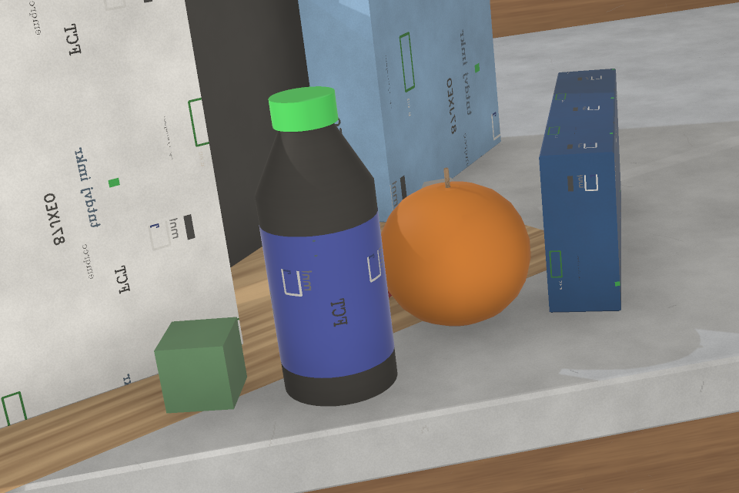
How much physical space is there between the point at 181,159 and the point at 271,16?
0.213 meters

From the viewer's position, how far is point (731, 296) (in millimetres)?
597

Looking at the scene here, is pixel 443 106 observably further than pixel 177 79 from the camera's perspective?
Yes

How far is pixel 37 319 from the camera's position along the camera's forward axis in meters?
0.548

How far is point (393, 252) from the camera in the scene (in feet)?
1.891

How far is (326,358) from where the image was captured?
52.5 centimetres

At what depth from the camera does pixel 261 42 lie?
0.739 metres

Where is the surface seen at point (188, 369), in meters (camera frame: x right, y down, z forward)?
(-0.085, 0.058, 0.537)

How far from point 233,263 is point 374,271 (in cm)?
22.2

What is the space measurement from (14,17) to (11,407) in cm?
18.6

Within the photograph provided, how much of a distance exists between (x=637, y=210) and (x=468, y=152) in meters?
0.171

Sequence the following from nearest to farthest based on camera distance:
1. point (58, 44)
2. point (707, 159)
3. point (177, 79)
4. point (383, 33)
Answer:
point (58, 44) → point (177, 79) → point (383, 33) → point (707, 159)

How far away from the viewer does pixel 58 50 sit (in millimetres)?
522

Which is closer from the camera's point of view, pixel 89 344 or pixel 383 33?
pixel 89 344

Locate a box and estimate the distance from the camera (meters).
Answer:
(583, 193), 0.576 meters

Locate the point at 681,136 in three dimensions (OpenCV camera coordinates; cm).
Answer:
(24.1, -8.5, 88.0)

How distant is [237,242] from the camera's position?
28.72 inches

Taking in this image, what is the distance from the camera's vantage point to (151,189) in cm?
56.2

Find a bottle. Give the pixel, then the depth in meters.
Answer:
(323, 256), 0.508 meters
